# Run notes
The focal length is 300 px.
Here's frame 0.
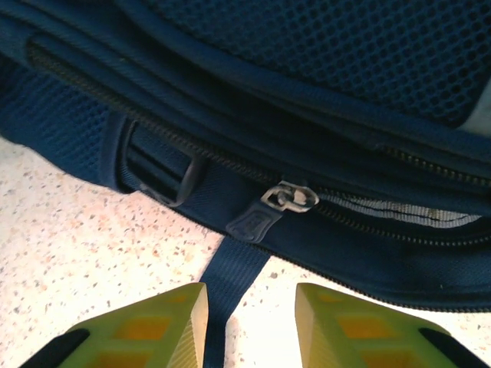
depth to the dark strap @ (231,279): 160 mm.
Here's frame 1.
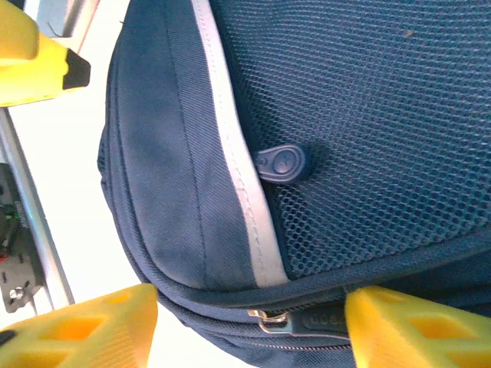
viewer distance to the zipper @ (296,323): 95 mm.
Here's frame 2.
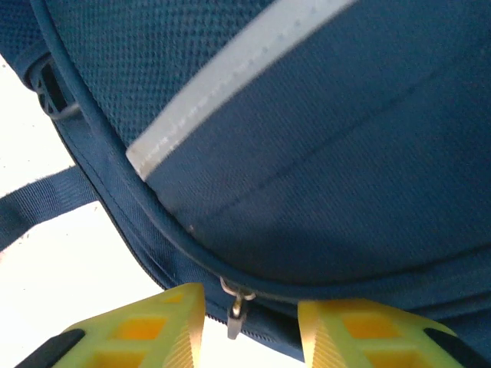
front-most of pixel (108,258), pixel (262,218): Pixel (262,218).
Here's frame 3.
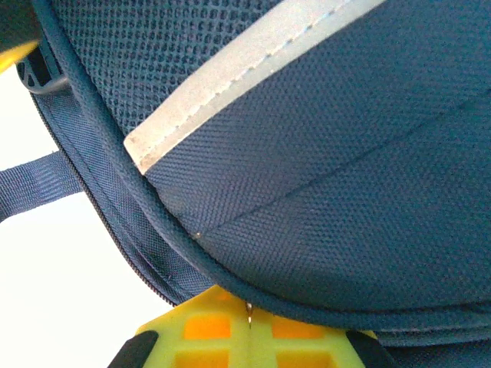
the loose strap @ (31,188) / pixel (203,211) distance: 132 mm.
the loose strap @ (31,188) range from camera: 152 mm.
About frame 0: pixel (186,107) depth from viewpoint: 76 mm.
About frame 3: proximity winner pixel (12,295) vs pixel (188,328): Pixel (188,328).
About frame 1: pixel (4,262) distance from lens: 380 mm.
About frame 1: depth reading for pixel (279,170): 93 mm.
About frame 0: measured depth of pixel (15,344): 201 mm.
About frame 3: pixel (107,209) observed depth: 124 mm.
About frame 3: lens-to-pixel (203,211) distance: 68 mm.
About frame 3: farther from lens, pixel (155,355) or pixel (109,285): Pixel (109,285).
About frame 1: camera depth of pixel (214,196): 106 mm.
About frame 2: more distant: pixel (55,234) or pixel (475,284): Pixel (55,234).
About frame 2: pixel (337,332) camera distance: 62 mm.
